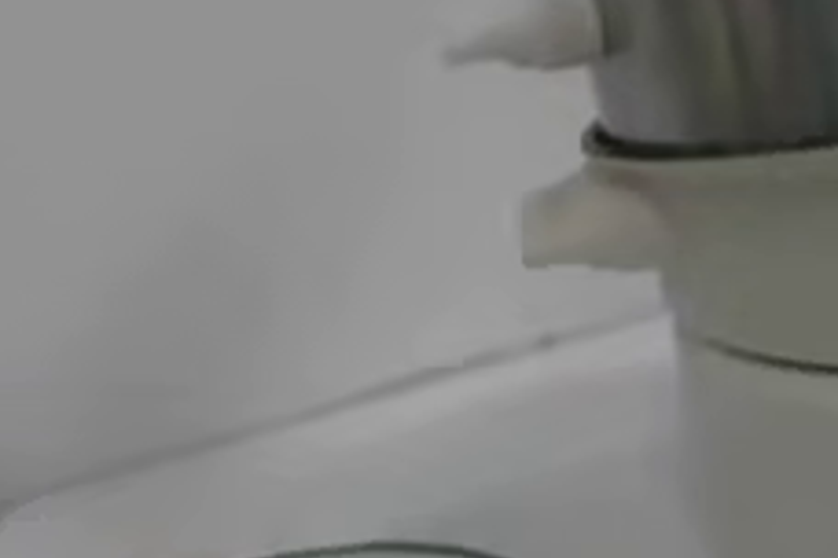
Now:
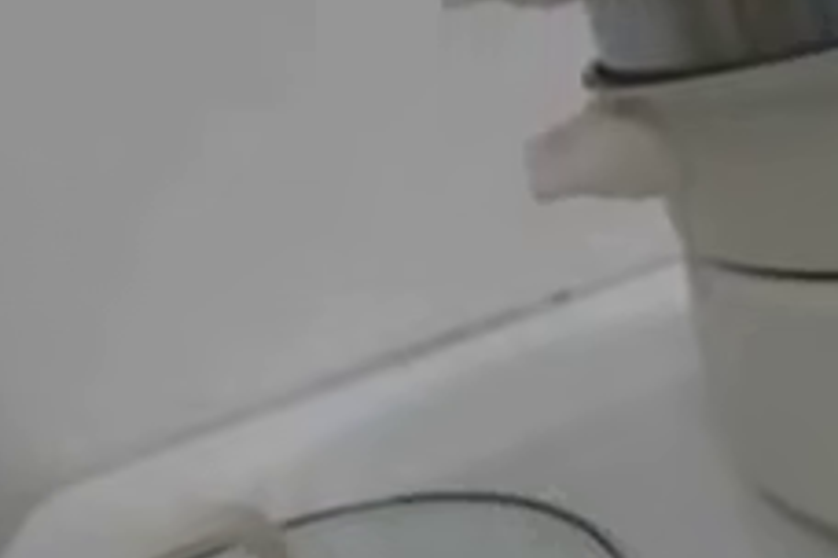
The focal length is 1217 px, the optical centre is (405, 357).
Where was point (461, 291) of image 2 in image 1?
[447, 330]
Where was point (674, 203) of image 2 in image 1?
[668, 278]
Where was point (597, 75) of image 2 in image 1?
[596, 140]
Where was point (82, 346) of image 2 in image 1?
[60, 361]
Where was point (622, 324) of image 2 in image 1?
[608, 376]
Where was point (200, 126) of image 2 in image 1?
[194, 147]
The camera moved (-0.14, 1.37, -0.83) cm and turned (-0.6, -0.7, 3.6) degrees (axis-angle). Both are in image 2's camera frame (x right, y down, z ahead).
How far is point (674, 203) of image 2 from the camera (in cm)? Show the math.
Same point in image 1: (668, 278)
Lens distortion: small
With the camera's turn undone = (668, 278) rotated by (0.6, 0.7, -3.6) degrees = (678, 248)
Shift in y = 248 - 203 = 45 px
Pixels from centre = 248 - 357 = -109 px
Depth = (focal length * move down - pixels from centre * move ahead) / shift = (1217 * 1.37 - (-109) * (-0.83)) / 45 = (1667.29 - 90.47) / 45 = 1576.82 / 45 = 35.0 cm
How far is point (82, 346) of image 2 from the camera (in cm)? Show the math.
Same point in image 1: (60, 361)
Lens distortion: small
With the camera's turn undone = (60, 361) rotated by (0.6, 0.7, -3.6) degrees = (77, 369)
Shift in y = 369 - 346 = 23 px
Pixels from centre = 369 - 357 = 12 px
Depth = (focal length * move down - pixels from centre * move ahead) / shift = (1217 * 1.37 - 12 * (-0.83)) / 23 = (1667.29 - (-9.96)) / 23 = 1677.25 / 23 = 72.9 cm
